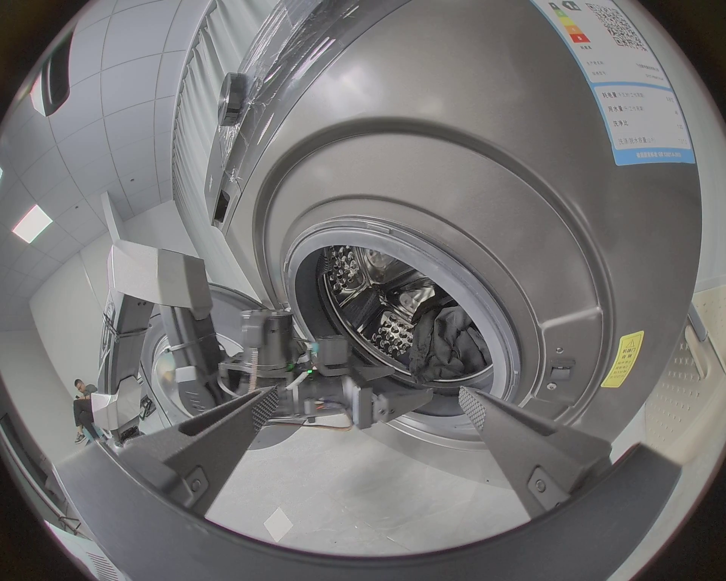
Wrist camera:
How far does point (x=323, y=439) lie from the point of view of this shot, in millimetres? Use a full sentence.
The camera sees point (x=323, y=439) at a depth of 631 millimetres.

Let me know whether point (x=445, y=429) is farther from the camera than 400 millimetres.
no

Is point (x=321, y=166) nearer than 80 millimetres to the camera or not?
no

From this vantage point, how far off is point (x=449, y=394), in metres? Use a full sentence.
The distance from the camera to point (x=449, y=394) is 0.279 metres.

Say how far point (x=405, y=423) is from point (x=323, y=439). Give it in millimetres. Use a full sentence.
The distance of point (x=405, y=423) from point (x=323, y=439) is about 509 millimetres.

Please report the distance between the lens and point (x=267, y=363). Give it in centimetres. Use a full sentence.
Along the camera's viewing axis, point (x=267, y=363) is 18.5 centimetres out.

